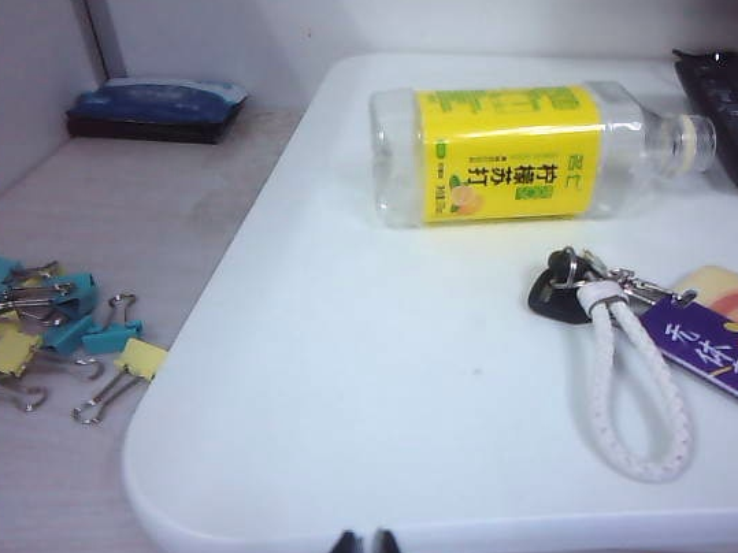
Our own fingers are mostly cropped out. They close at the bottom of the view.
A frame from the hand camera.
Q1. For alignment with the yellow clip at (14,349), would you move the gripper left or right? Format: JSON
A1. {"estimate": "left"}

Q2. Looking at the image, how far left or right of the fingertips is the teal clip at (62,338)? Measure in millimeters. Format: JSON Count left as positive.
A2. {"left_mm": 179}

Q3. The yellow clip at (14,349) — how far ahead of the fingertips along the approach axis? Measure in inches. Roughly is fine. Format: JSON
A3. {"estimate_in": 8}

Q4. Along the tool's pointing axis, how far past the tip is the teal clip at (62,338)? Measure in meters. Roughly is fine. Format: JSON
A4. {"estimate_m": 0.20}

